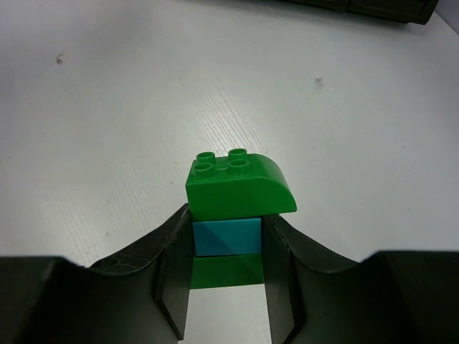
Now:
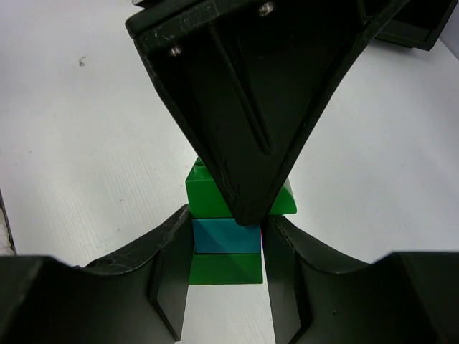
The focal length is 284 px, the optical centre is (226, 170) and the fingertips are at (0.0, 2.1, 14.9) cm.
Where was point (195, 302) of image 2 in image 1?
[197, 302]
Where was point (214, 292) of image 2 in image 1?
[215, 292]
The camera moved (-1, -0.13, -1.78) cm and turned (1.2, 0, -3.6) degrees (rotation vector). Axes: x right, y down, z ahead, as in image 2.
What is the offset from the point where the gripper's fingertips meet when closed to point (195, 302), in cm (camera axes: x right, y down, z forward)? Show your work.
In image 1: (197, 302)
Lens distortion: small
Without the rotation = (197, 302) rotated by (-1.2, 0, 3.6) degrees = (188, 307)
Disparity in x = 188 - 195 = -7 px, too small to triangulate
Estimated depth ≈ 30.4 cm
Right of the camera = (x - centre x) · depth / focal length = (195 - 226) · 30.4 / 284 = -3.3 cm
Down from the camera = (y - centre y) · depth / focal length = (302 - 170) · 30.4 / 284 = 14.1 cm
Offset = (right, down, depth) - fingertips = (-3.3, 14.1, 30.4) - (0.0, 2.1, 14.9) = (-3.3, 12.0, 15.5) cm
Between the fingers? no
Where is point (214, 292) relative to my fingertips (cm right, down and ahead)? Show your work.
In image 1: (215, 292)
Lens distortion: small
Without the rotation = (215, 292) rotated by (-1.2, 0, 3.6) degrees = (207, 298)
Disparity in x = 207 - 214 = -7 px, too small to triangulate
Estimated depth ≈ 30.9 cm
Right of the camera = (x - centre x) · depth / focal length = (214 - 226) · 30.9 / 284 = -1.3 cm
Down from the camera = (y - centre y) · depth / focal length = (292 - 170) · 30.9 / 284 = 13.3 cm
Offset = (right, down, depth) - fingertips = (-1.3, 13.3, 30.9) - (0.0, 2.1, 14.9) = (-1.3, 11.2, 16.0) cm
Between the fingers? no
